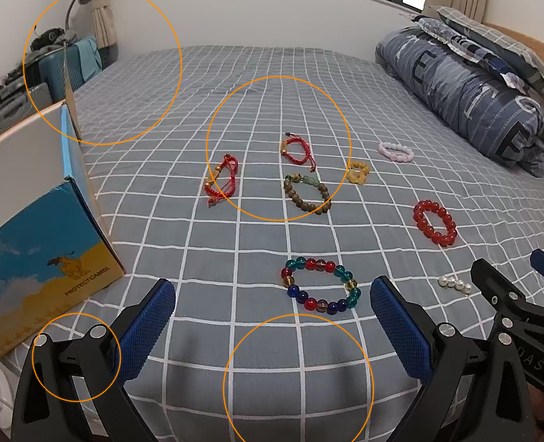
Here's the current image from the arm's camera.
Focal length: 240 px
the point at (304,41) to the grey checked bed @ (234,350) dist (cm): 128
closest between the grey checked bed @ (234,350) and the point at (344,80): grey checked bed @ (234,350)
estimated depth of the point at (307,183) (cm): 30
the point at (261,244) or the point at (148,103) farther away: point at (148,103)
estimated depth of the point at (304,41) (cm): 95
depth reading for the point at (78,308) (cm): 16
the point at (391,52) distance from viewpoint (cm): 81
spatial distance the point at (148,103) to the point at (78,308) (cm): 57
